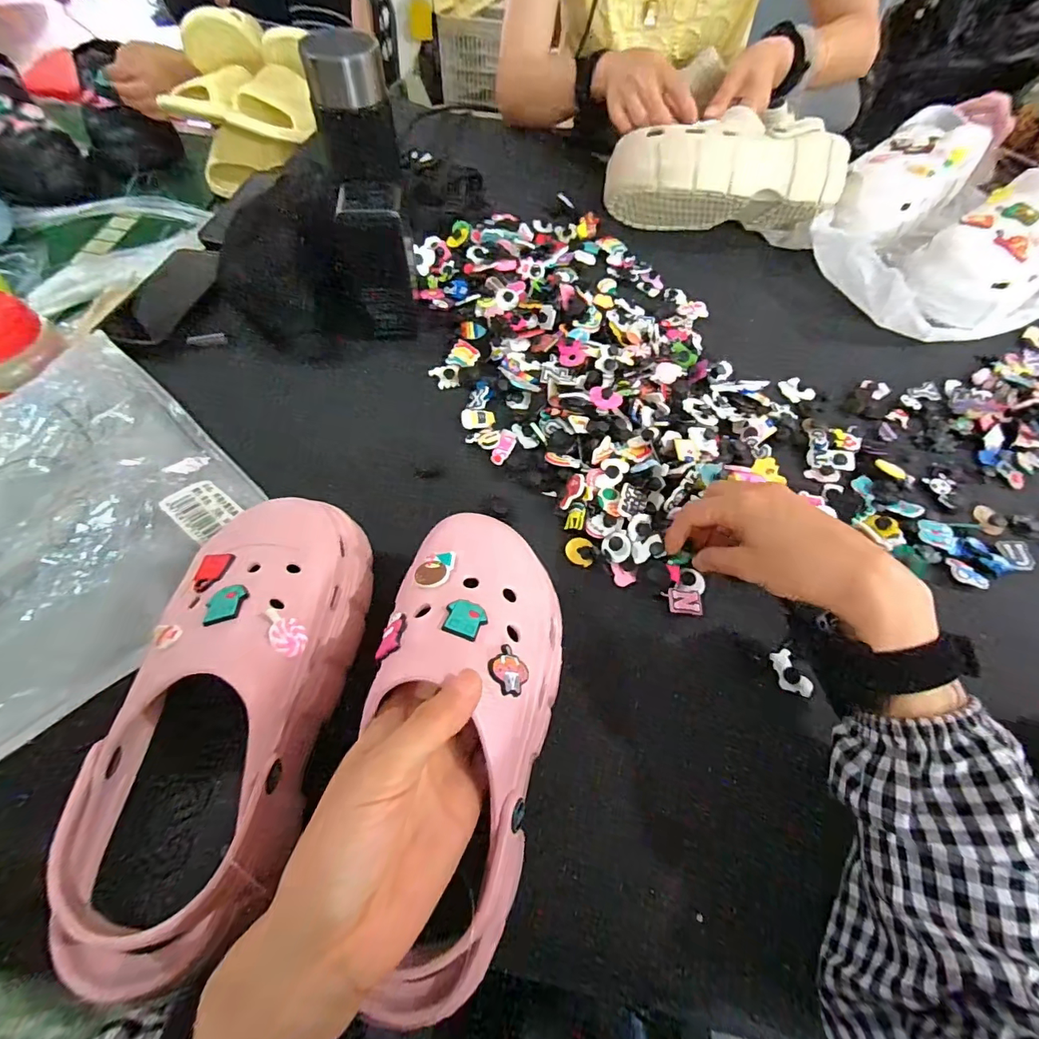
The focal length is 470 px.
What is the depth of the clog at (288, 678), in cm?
26.4
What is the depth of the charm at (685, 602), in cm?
36.6
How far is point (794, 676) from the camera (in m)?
0.347
